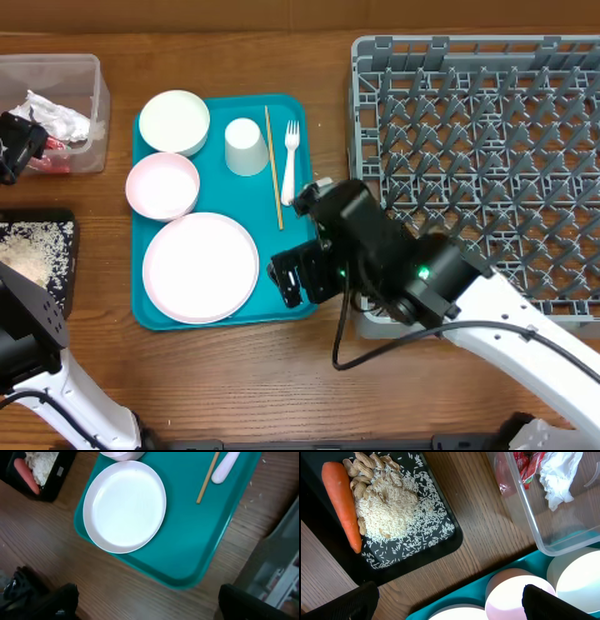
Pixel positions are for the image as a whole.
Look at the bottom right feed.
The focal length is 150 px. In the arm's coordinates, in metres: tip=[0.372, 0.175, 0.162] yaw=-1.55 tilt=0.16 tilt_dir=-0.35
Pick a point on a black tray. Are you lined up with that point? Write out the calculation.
Black tray: at (440, 544)
Going straight down, the gripper lands at: (444, 526)
Error right in the picture ~ -0.008 m
Error up in the picture ~ -0.030 m
Picture right, in the arm's axes = (cos(yaw), sin(yaw)) = (cos(-1.55), sin(-1.55)) = (0.021, -1.000)
Picture up, in the arm's axes = (-sin(yaw), cos(yaw)) = (1.000, 0.021)
Move = error right * picture right + error up * picture up = -0.008 * (0.021, -1.000) + (-0.030) * (1.000, 0.021) = (-0.030, 0.007) m
New position = tip + move = (0.372, 0.175) + (-0.030, 0.007) = (0.342, 0.182) m
Distance to move = sqrt((-0.030)**2 + 0.007**2) = 0.031 m
Lined up (within 0.02 m)? 0.031 >= 0.02, so no
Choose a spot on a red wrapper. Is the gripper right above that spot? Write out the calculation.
Red wrapper: at (525, 465)
Going straight down, the gripper lands at: (444, 526)
Error right in the picture ~ 0.112 m
Error up in the picture ~ 0.092 m
Picture right, in the arm's axes = (cos(yaw), sin(yaw)) = (cos(-1.55), sin(-1.55)) = (0.021, -1.000)
Picture up, in the arm's axes = (-sin(yaw), cos(yaw)) = (1.000, 0.021)
Move = error right * picture right + error up * picture up = 0.112 * (0.021, -1.000) + 0.092 * (1.000, 0.021) = (0.094, -0.110) m
New position = tip + move = (0.372, 0.175) + (0.094, -0.110) = (0.466, 0.065) m
Distance to move = sqrt(0.094**2 + (-0.110)**2) = 0.145 m
Lined up (within 0.02 m)? 0.145 >= 0.02, so no
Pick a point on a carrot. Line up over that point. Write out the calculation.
Carrot: at (343, 503)
Going straight down, the gripper lands at: (444, 526)
Error right in the picture ~ -0.142 m
Error up in the picture ~ 0.041 m
Picture right, in the arm's axes = (cos(yaw), sin(yaw)) = (cos(-1.55), sin(-1.55)) = (0.021, -1.000)
Picture up, in the arm's axes = (-sin(yaw), cos(yaw)) = (1.000, 0.021)
Move = error right * picture right + error up * picture up = -0.142 * (0.021, -1.000) + 0.041 * (1.000, 0.021) = (0.038, 0.143) m
New position = tip + move = (0.372, 0.175) + (0.038, 0.143) = (0.410, 0.318) m
Distance to move = sqrt(0.038**2 + 0.143**2) = 0.148 m
Lined up before the move (within 0.02 m)? 0.148 >= 0.02, so no
